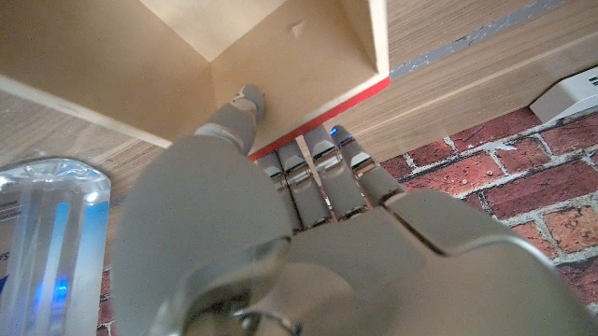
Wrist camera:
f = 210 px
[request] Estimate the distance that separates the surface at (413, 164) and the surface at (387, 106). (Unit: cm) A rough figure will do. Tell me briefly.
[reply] As the crow flies, the surface at (413, 164) to the surface at (387, 106) is 22 cm.
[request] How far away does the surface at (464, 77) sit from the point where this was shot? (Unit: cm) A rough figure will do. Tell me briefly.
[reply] The surface at (464, 77) is at a depth of 28 cm.
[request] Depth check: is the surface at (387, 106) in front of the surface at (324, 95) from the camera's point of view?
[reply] no
